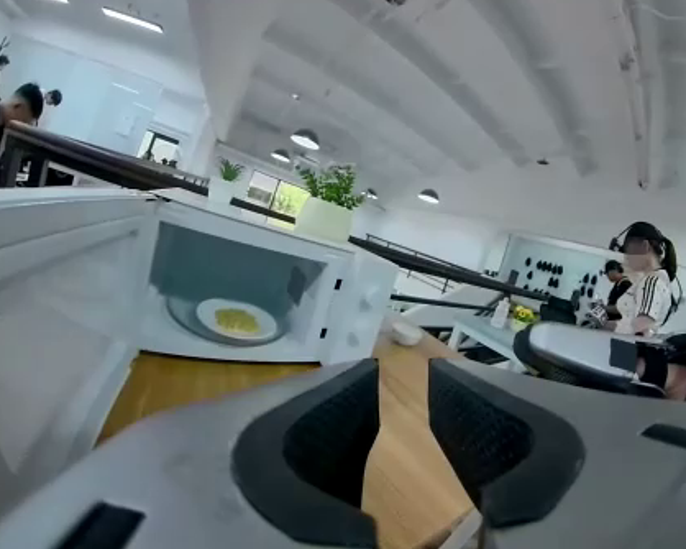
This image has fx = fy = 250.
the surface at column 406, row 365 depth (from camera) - 0.62 m
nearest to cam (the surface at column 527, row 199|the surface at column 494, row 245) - the surface at column 527, row 199
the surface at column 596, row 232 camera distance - 2.89 m
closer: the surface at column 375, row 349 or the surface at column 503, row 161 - the surface at column 375, row 349
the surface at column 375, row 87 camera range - 3.46 m
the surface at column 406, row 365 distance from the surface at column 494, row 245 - 5.08 m
